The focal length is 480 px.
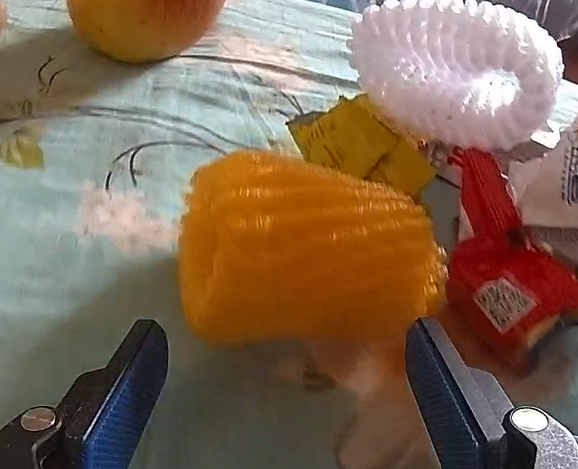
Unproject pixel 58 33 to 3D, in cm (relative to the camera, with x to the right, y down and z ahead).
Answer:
(-14.0, -12.0, 24.9)

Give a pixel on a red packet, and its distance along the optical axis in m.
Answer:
(507, 292), 0.145 m

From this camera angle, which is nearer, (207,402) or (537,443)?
(537,443)

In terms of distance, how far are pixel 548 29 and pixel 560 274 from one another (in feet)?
3.79

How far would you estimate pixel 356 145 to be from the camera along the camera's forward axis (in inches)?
7.03

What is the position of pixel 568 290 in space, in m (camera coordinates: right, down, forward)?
(0.094, 0.020, 0.141)

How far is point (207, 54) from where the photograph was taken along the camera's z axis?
0.858 feet

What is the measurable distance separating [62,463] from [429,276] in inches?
4.18

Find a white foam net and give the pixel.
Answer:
[452, 67]

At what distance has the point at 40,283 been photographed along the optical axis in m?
0.15

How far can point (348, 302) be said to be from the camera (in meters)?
0.12

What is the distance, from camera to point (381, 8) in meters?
0.16

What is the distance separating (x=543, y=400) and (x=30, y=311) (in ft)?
0.62

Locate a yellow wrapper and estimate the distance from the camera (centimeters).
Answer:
[359, 144], 17.8 centimeters

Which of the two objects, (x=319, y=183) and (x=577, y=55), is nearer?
(x=319, y=183)

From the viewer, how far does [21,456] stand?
65 mm

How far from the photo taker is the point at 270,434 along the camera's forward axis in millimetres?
136

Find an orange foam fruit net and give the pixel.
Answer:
(305, 261)

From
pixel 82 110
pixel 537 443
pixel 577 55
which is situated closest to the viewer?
pixel 537 443

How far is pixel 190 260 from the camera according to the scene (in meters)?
0.12

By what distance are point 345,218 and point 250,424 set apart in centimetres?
6.8
